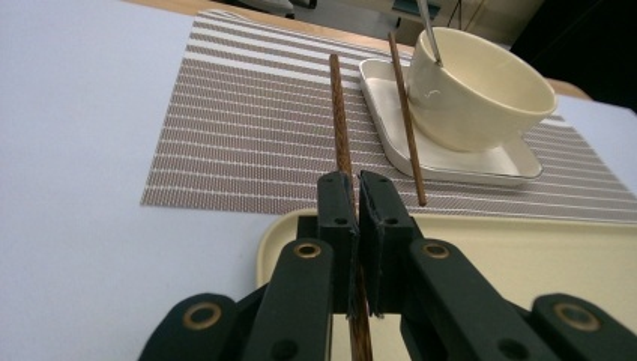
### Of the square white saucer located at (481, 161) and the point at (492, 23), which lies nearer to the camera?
square white saucer located at (481, 161)

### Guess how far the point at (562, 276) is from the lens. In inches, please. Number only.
8.8

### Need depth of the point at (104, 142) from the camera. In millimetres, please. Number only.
193

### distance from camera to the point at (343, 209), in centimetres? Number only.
8.3

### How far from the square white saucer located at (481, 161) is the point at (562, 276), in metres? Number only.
0.106

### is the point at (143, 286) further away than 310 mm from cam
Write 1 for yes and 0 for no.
0

